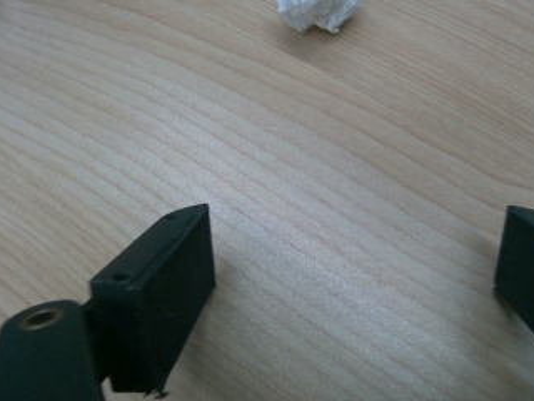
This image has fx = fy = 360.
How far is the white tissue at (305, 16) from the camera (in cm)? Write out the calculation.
Actual span: about 2.5 cm
Opposite edges: (282, 16), (349, 16)
Apparent span = 349 - 282 = 67 px
Distance from the camera = focal length * actual span / apparent span = 360 * 2.5 / 67 = 13.4 cm
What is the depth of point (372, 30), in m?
0.14
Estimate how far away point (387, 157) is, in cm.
12.0
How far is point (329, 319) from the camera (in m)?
0.10
